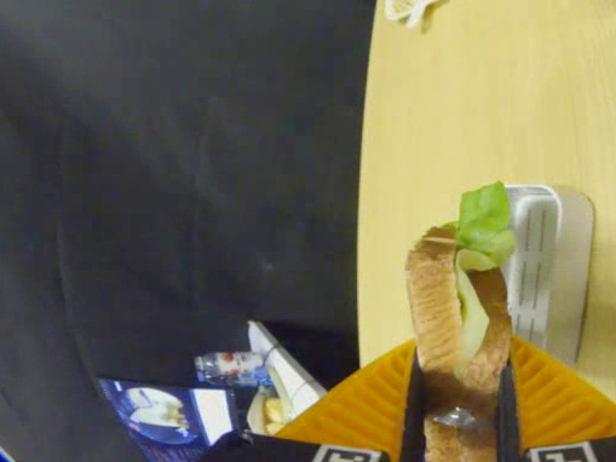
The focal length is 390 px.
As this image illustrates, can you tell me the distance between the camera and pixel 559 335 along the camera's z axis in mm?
218

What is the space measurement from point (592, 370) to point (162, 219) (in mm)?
1009

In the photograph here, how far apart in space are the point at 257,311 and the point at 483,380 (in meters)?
1.069

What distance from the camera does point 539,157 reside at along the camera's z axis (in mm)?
269

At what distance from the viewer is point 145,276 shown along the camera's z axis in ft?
3.460

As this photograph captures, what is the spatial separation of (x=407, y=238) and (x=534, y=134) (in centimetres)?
21.1

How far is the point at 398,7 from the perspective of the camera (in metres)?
0.432

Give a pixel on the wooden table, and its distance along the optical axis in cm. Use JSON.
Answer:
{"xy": [523, 99], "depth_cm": 28.1}

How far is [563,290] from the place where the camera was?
0.215m

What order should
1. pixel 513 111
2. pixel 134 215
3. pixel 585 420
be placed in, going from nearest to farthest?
pixel 585 420 < pixel 513 111 < pixel 134 215

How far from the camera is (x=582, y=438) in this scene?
63mm

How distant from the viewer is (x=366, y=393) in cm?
11.0

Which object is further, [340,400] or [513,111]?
[513,111]

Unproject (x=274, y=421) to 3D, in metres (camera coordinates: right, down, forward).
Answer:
(-0.126, 0.497, 0.805)

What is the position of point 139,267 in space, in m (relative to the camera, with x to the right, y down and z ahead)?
(-0.503, 0.129, 1.045)

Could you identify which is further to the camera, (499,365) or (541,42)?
(541,42)

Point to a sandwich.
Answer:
(456, 318)

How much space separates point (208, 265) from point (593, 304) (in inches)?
38.64

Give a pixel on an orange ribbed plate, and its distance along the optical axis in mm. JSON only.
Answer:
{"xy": [564, 402], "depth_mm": 80}

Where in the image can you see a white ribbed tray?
[550, 269]

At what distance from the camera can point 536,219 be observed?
0.754 ft
